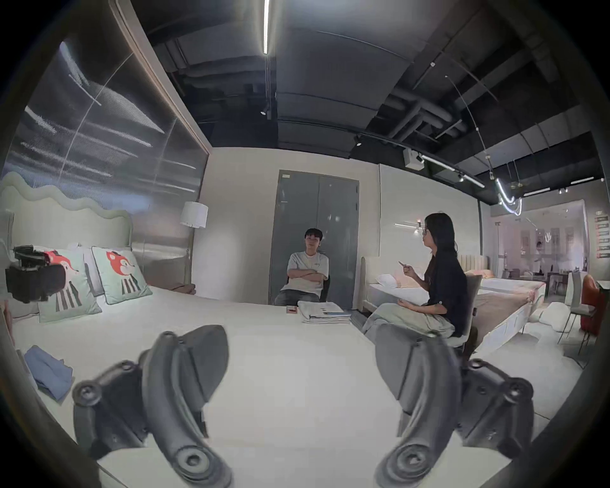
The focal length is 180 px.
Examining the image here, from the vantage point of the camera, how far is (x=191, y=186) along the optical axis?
2.440 metres

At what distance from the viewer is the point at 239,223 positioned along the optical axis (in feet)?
9.255

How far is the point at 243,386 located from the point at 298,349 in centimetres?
31.3

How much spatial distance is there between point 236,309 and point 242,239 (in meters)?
1.886

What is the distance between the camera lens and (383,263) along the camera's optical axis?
286.7cm

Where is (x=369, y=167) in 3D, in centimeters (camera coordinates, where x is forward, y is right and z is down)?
(313.8, 123.8, -149.3)

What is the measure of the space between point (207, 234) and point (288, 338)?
2585 millimetres

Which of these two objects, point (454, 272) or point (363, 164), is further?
point (363, 164)

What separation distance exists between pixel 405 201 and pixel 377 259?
54.52 inches

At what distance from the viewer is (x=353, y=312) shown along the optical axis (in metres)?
2.903

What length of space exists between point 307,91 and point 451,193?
403.1cm

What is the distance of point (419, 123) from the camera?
2.412 metres

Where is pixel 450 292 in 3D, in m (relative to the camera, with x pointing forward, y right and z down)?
(0.826, 0.864, 0.284)

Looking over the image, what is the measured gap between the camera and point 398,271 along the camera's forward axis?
2759 mm

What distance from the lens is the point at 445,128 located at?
2.306m

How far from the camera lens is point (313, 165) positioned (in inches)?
118.84

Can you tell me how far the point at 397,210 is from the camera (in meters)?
3.146

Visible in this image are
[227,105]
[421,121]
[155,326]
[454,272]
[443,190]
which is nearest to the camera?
[155,326]

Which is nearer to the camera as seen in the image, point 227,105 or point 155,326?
point 155,326

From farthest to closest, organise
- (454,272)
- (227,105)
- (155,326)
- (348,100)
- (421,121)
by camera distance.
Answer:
(227,105) → (421,121) → (348,100) → (454,272) → (155,326)

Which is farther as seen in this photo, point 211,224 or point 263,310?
point 211,224

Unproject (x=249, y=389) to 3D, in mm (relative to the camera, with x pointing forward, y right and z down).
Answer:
(391, -159, 411)

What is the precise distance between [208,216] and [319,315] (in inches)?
102.87
